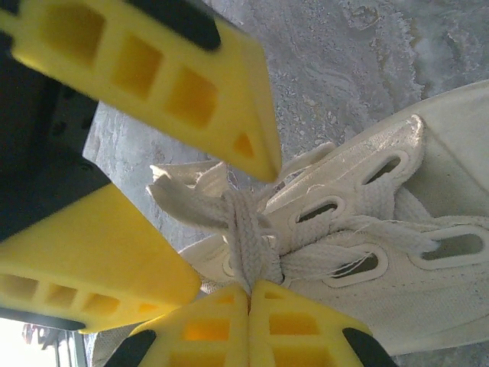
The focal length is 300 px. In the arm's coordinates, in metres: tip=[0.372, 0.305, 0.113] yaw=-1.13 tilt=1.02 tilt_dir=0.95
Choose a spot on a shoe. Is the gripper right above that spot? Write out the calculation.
Shoe: at (429, 306)
Where the gripper would land: (356, 299)
Gap right in the picture ≈ 0.043 m
Gap up in the picture ≈ -0.004 m
Picture right, in the arm's axes = (cos(yaw), sin(yaw)) = (cos(-1.13), sin(-1.13)) = (0.427, -0.904)
Picture up, in the arm's axes = (-sin(yaw), cos(yaw)) = (0.904, 0.427)
Move = gap right × picture right + gap up × picture up = 0.043 × (0.427, -0.904) + (-0.004) × (0.904, 0.427) = (0.015, -0.041) m
Target = tip + move = (0.372, 0.305) + (0.015, -0.041) = (0.387, 0.264) m
Distance to move = √(0.015² + (-0.041)²) = 0.044 m
Lined up (within 0.02 m)? 0.044 ≥ 0.02, so no
